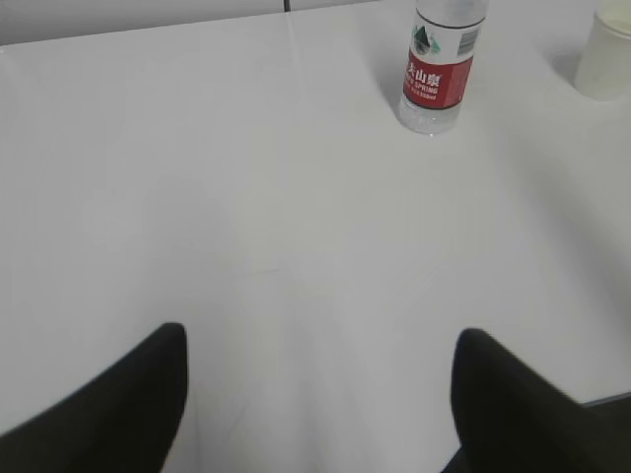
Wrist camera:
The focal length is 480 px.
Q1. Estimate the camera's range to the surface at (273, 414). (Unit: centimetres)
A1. Approximately 31 centimetres.

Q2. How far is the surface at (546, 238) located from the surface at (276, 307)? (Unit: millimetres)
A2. Somewhere around 228 millimetres.

